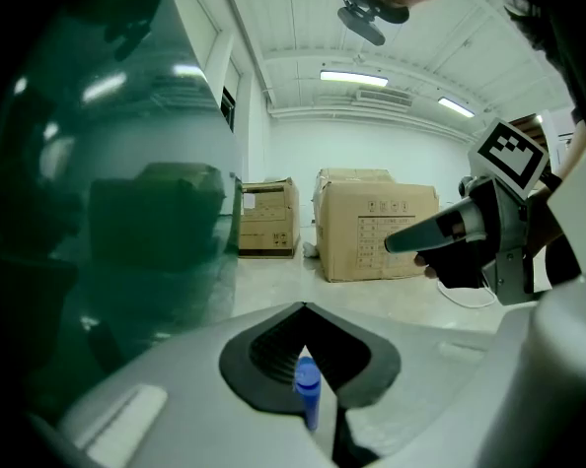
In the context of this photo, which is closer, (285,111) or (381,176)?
(381,176)

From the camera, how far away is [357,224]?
57.5 centimetres

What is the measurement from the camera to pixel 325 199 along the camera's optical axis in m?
0.604

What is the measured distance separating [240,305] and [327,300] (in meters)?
0.312

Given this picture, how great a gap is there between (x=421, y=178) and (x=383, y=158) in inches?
43.96

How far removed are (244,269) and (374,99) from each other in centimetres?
355.3

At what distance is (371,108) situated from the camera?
2.267 metres

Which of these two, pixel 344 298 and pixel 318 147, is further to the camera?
pixel 318 147

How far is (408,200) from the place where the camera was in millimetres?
524

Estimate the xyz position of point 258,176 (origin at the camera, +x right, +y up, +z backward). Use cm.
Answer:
(-51.2, 85.2, -212.1)

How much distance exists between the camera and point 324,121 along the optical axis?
9.164ft

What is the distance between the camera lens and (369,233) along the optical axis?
57.4cm

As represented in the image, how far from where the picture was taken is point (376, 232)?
568 mm

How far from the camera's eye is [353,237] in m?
0.588

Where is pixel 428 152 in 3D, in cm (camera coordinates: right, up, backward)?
(333.8, 201.9, -259.5)

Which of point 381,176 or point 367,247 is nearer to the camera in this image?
point 367,247

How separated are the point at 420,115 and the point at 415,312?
457.7cm
